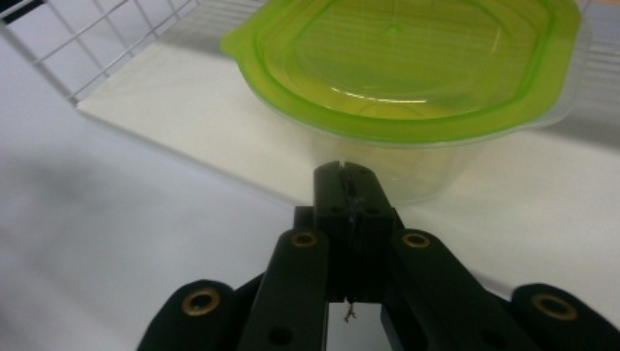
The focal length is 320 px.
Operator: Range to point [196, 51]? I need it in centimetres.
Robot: 22.1 cm
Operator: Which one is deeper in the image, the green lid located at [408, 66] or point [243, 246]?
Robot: the green lid located at [408, 66]
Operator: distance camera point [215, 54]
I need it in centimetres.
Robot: 21.5 cm
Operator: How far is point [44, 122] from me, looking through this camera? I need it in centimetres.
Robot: 22.1 cm
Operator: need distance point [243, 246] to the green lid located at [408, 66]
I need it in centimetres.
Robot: 13.5 cm
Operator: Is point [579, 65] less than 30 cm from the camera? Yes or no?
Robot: yes
